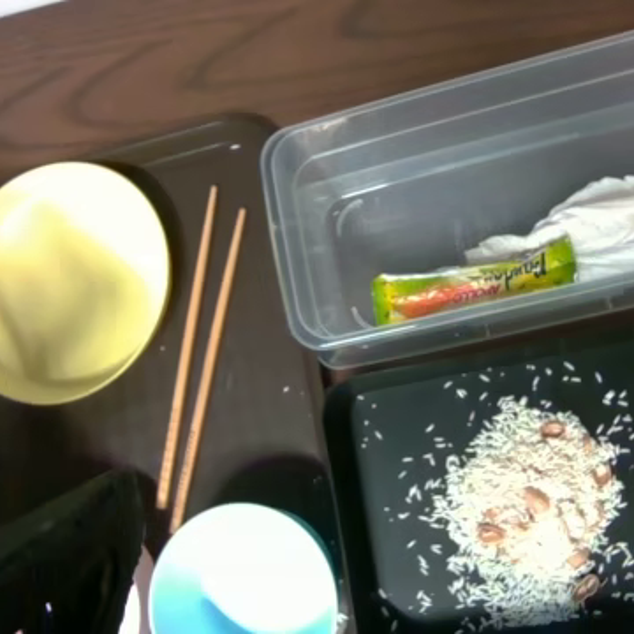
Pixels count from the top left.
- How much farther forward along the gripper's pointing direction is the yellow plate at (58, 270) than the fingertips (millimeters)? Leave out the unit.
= 348
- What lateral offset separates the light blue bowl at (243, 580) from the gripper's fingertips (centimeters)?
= left 10.2
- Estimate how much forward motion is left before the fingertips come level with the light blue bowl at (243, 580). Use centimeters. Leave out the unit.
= 20.1
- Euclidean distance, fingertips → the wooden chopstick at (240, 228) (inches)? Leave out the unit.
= 14.5
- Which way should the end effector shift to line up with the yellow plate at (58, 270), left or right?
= left
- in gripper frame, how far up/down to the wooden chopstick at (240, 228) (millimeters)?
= down 48
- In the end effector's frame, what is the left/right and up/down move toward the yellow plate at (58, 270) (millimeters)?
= left 266; down 83
